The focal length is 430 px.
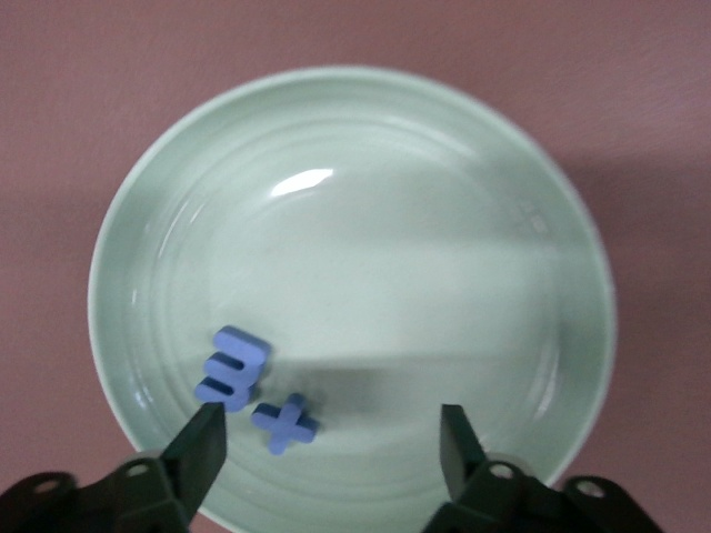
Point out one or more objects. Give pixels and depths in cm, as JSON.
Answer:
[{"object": "green plate", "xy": [367, 222], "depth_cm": 17.4}]

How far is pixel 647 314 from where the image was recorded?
17.8 centimetres

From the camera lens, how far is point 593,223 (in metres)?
0.171

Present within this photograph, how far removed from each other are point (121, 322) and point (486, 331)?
15.1 centimetres

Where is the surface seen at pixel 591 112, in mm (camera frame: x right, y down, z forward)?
(88, -60, 162)

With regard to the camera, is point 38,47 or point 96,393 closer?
point 38,47

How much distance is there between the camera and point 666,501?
0.651ft

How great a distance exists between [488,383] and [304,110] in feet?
0.439

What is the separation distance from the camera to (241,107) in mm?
149

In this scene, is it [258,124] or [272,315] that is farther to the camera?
[272,315]

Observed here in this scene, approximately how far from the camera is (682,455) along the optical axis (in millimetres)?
193

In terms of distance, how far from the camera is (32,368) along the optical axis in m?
0.207

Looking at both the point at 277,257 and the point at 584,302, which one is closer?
the point at 584,302

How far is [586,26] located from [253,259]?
6.08 inches

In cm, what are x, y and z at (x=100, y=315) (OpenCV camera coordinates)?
(-10.2, 1.8, 16.8)

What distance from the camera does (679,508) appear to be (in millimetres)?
199

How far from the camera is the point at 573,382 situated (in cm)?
16.5

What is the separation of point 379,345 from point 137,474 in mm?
104
